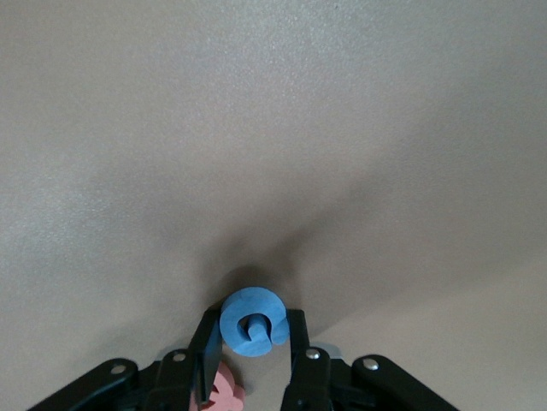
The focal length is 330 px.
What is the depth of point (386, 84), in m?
0.135
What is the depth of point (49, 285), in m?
0.148
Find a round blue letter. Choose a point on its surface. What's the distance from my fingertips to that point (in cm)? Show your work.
Where the fingertips would meet: pixel (253, 327), depth ~ 16.4 cm
Round blue letter: pixel (252, 321), depth ~ 14.6 cm
Ahead = object depth - fingertip depth = 14.6 - 16.4 = -1.8 cm
Right of the fingertips ~ 0.1 cm
Down from the fingertips ~ -0.9 cm
Straight-line distance = sqrt(ahead**2 + right**2 + down**2) = sqrt((-1.8)**2 + 0.1**2 + (-0.9)**2) = 2.0 cm
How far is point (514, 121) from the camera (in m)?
0.141
